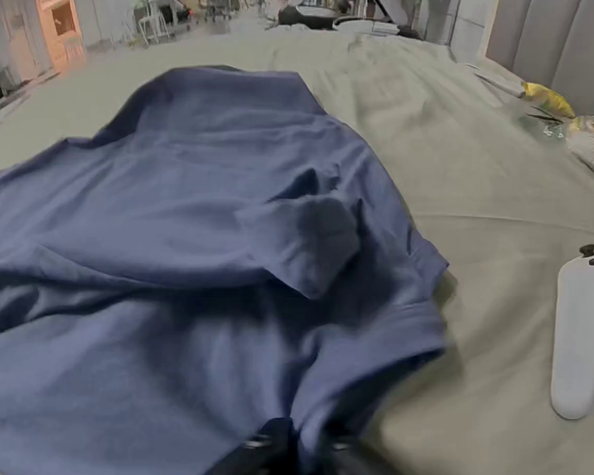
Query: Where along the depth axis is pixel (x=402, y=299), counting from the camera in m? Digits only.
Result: 0.127
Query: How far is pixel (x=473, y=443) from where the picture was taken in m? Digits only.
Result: 0.088
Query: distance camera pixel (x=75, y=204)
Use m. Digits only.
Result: 0.187
